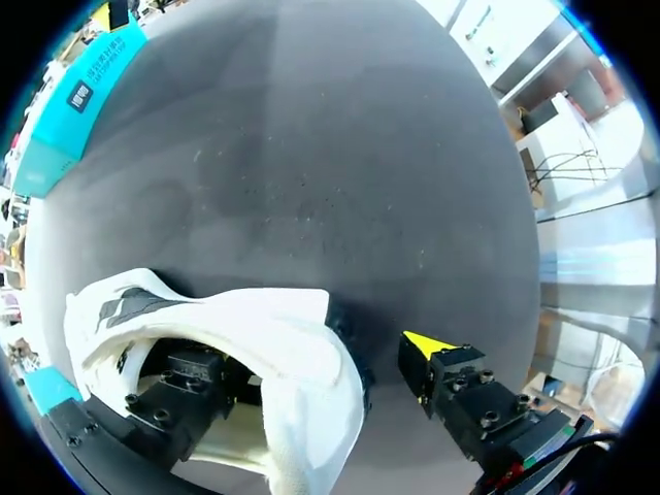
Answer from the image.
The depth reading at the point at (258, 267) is 6 in.
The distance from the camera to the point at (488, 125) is 7 in.
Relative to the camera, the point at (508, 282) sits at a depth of 6 in.
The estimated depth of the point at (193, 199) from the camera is 6 in.
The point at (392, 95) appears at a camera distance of 7 in.
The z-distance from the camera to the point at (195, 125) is 6 in.
